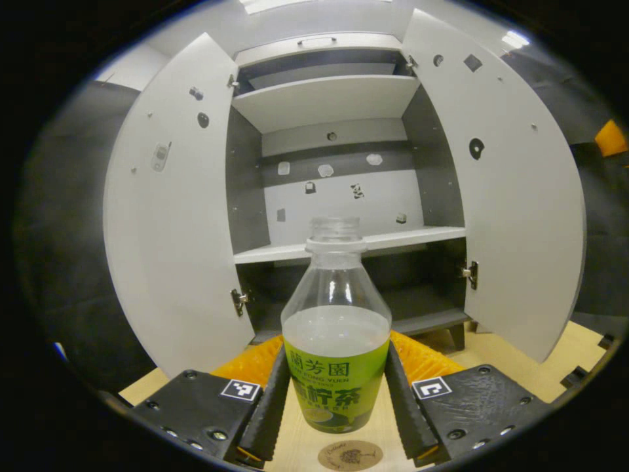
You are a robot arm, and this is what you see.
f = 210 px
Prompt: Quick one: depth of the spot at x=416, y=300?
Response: 0.425 m

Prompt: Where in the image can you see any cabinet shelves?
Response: x=325, y=98

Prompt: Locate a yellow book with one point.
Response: This image doesn't seem to have a yellow book in it.

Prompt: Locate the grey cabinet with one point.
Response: x=409, y=237

